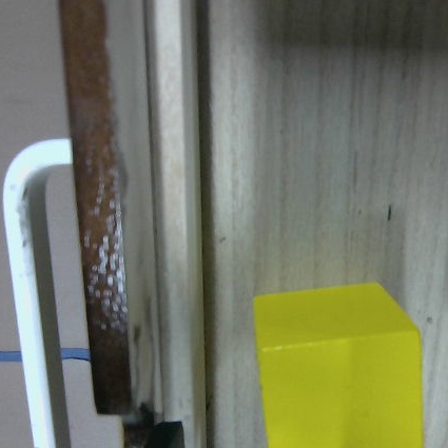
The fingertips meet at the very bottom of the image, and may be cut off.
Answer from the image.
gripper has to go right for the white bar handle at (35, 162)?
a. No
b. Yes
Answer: a
